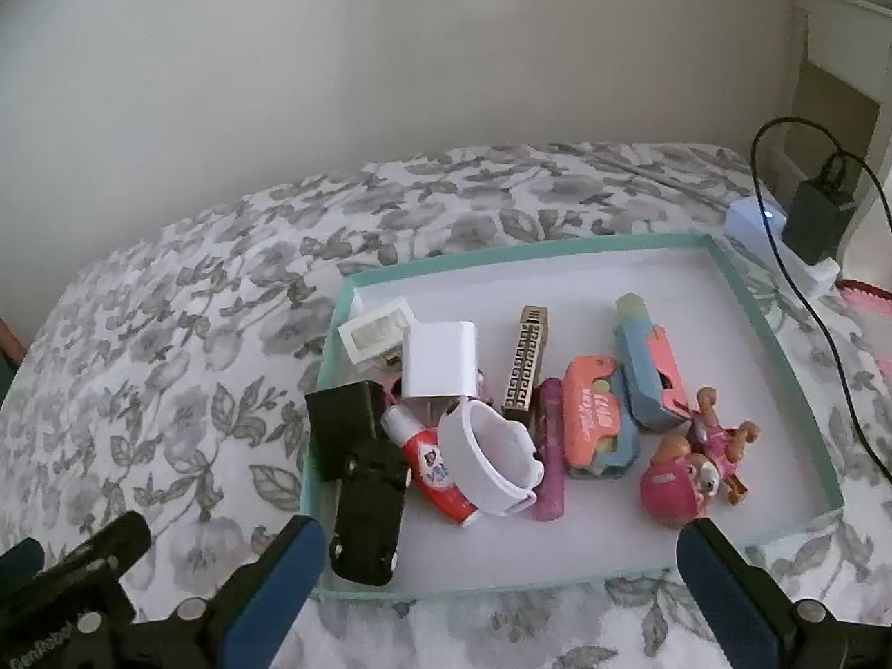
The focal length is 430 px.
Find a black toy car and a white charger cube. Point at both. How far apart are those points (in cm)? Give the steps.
Black toy car: pixel (376, 471), depth ≈ 21.0 cm
White charger cube: pixel (438, 353), depth ≈ 23.2 cm
Difference across the image ≈ 6.8 cm
Depth difference = 23.2 - 21.0 = 2.2 cm
Total distance = √(difference across the image² + depth difference²) = √(6.8² + 2.2²) = 7.1 cm
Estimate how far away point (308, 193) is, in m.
0.471
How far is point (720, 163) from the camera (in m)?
0.419
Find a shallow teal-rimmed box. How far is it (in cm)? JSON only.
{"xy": [790, 390], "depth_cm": 22.4}
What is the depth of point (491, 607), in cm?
20.0
